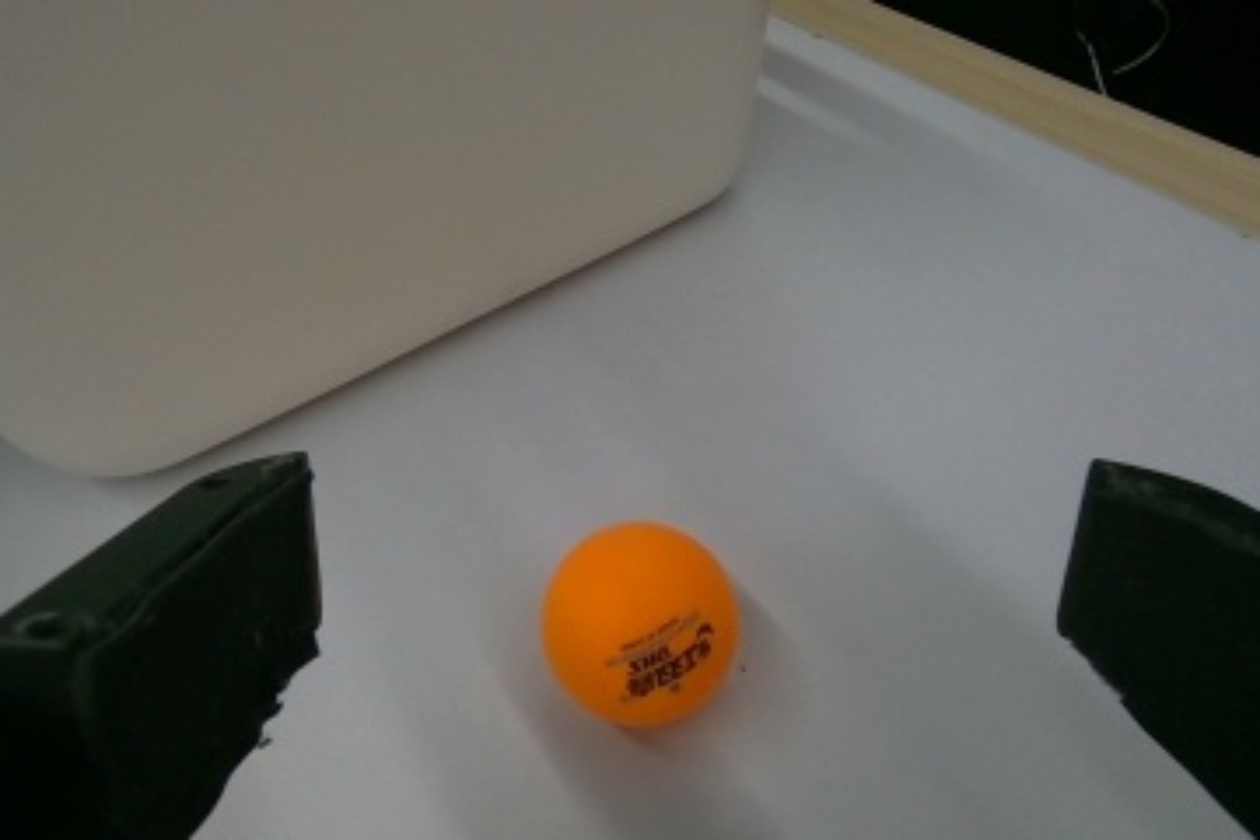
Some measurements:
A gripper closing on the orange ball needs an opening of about 38 millimeters.
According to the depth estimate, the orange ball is 138 millimeters from the camera.
